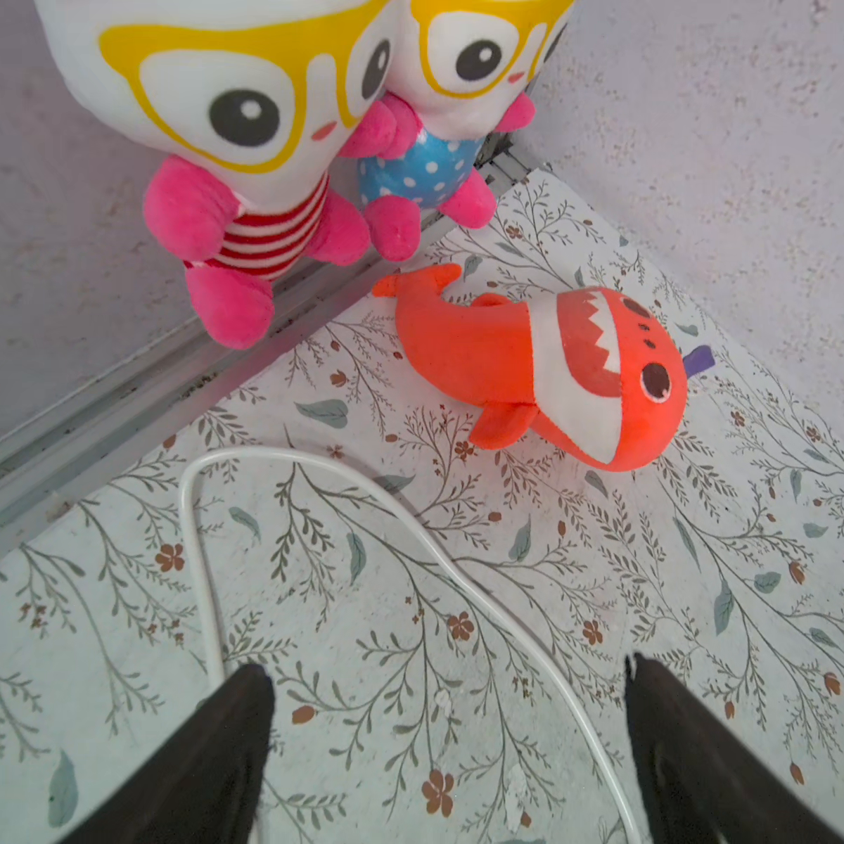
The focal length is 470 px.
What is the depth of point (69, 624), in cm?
21.8
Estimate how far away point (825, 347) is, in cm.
44.1
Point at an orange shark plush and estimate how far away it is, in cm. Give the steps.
Location: (572, 367)
Edge pixels: (401, 343), (685, 393)
Size in pixels = sqrt((685 - 401)**2 + (393 - 343)**2) = 288 px
Real size ~ 18.0 cm
Depth = focal length * real size / size in pixels = 470 * 18.0 / 288 = 29.4 cm
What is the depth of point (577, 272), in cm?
42.6
